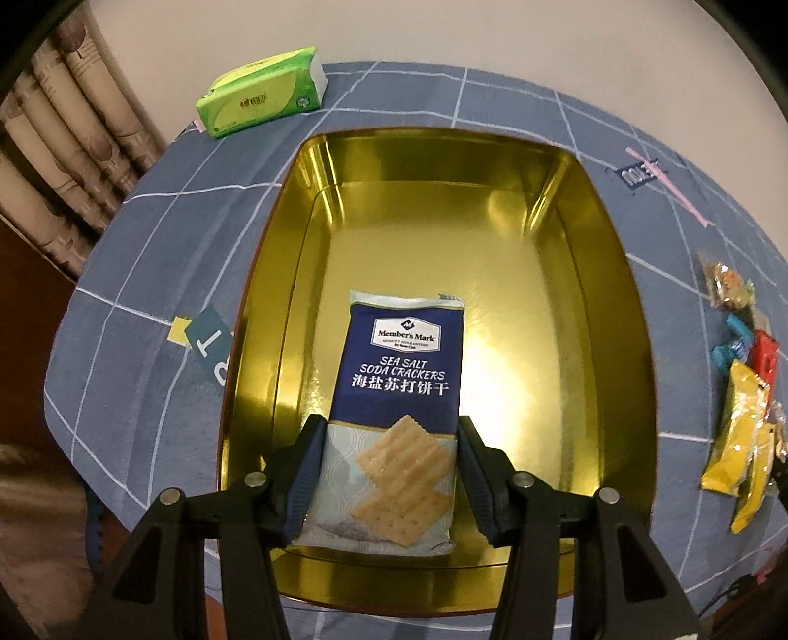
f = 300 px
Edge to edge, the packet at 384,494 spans 4.6 cm.
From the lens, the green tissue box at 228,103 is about 21.1 cm away.
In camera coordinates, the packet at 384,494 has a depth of 9.3 cm.
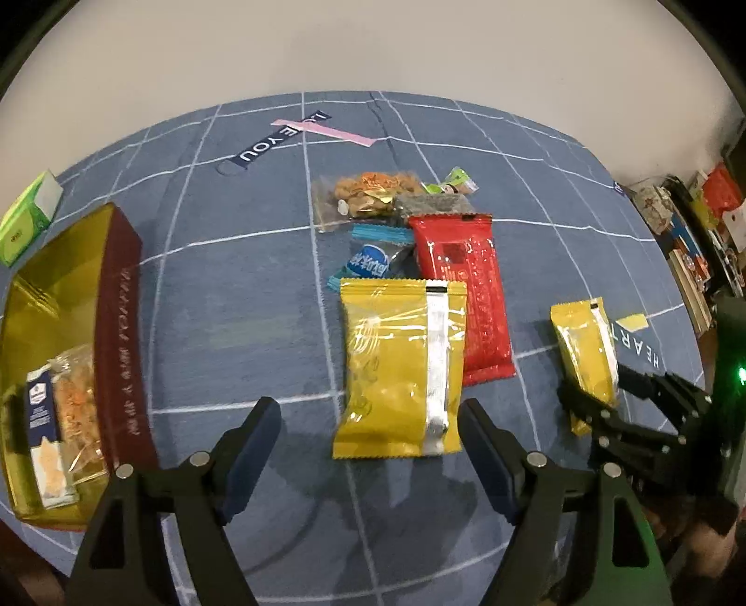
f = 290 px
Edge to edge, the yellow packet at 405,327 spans 6.3 cm.
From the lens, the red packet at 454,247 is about 17.0 cm away.
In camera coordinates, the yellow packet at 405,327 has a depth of 15.3 cm.
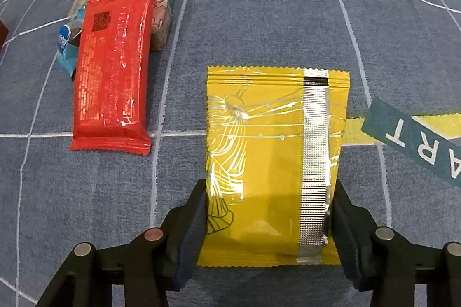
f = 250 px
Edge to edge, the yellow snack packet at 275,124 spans 5.8 cm.
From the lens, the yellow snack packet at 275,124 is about 11.5 cm away.
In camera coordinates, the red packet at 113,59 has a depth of 12.7 cm.
